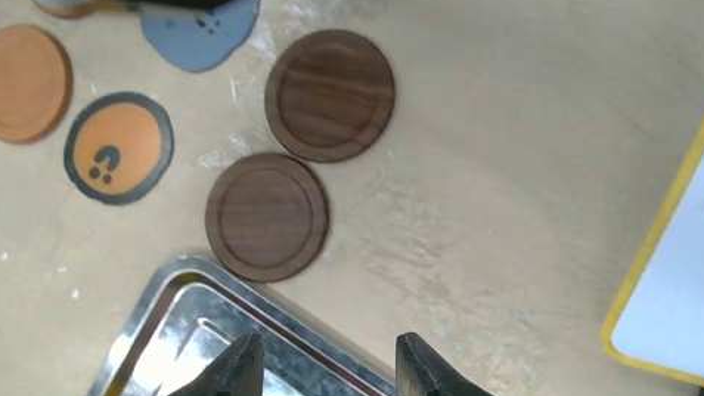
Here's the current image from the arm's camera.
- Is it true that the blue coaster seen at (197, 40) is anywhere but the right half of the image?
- Yes.
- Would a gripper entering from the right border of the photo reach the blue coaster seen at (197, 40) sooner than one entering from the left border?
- No.
